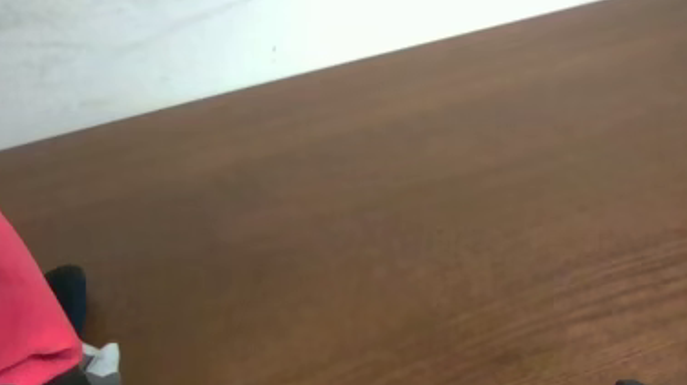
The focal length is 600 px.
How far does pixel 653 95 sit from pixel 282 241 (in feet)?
1.13

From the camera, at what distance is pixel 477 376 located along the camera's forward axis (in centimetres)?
29.4

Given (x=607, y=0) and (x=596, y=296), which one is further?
(x=607, y=0)

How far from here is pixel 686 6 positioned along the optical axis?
2.190 feet

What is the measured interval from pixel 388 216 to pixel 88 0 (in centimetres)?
34.5

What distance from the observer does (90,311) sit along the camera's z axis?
14.22 inches

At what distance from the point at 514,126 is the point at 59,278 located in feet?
1.18

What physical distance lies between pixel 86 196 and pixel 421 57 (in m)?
0.36

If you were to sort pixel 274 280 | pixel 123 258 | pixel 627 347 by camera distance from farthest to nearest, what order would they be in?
pixel 123 258
pixel 274 280
pixel 627 347

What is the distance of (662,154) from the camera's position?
0.44m

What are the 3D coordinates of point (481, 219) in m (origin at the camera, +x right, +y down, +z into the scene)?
(0.091, 0.018, 0.398)

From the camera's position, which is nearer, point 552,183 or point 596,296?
point 596,296

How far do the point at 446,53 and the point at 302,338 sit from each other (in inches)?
15.82

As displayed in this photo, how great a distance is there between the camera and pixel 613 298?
0.33 meters

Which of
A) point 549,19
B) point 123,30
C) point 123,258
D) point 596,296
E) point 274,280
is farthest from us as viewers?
point 549,19

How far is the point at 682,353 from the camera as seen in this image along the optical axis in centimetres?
29.4

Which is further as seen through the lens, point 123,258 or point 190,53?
point 190,53

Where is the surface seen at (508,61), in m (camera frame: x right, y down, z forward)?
(0.164, -0.131, 0.602)

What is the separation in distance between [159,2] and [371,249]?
0.33 meters

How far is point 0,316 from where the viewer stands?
186 millimetres

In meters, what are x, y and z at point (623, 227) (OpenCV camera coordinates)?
(0.175, 0.022, 0.376)

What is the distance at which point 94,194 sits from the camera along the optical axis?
1.564ft

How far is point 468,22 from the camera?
0.67m
